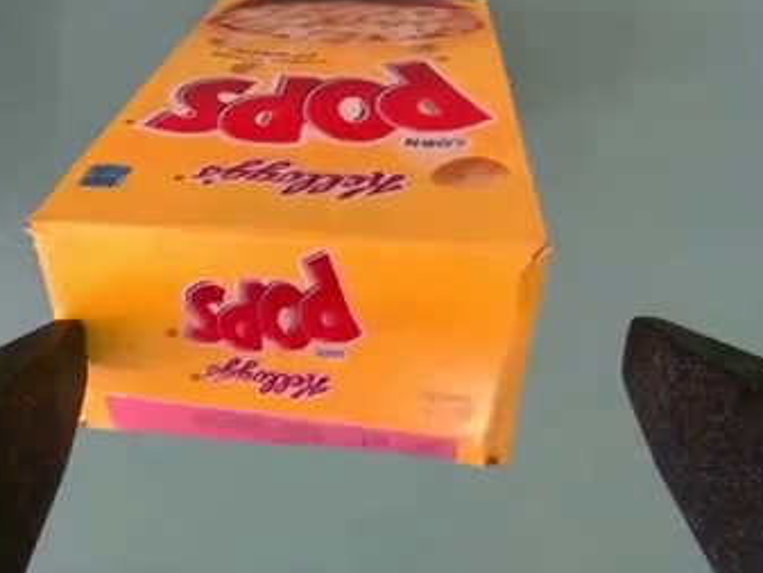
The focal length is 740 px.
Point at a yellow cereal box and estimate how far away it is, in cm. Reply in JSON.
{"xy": [290, 225], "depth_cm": 9.9}
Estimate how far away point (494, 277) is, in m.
0.095
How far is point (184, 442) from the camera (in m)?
0.305
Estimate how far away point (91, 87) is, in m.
0.225
